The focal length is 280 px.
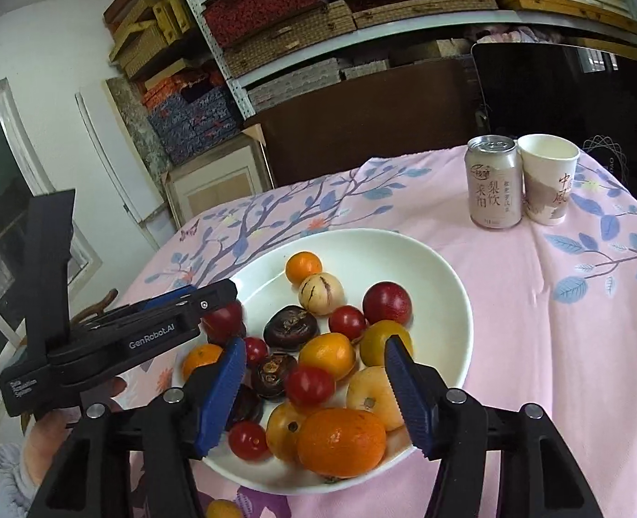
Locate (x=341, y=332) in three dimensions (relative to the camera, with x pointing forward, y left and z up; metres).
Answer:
(0.203, -0.017, -0.054)

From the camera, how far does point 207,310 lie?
174 millimetres

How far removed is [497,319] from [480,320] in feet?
0.048

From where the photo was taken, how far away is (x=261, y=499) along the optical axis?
0.141 meters

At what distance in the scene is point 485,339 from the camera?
181 millimetres

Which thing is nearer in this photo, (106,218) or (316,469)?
(316,469)

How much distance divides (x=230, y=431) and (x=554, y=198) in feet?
1.153

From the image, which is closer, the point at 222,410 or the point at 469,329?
the point at 222,410

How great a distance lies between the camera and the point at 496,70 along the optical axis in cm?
60.7

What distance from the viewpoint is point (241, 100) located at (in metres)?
1.041

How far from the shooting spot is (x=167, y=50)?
0.976m

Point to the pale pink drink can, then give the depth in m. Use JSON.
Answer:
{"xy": [494, 183], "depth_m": 0.231}

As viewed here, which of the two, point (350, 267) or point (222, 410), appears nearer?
point (222, 410)

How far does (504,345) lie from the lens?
0.169 meters

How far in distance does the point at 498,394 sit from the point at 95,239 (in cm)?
147.4

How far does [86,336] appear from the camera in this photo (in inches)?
3.84

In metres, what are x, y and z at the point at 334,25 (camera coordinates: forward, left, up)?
(0.746, -0.058, 0.821)

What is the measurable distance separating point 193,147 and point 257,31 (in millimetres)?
734
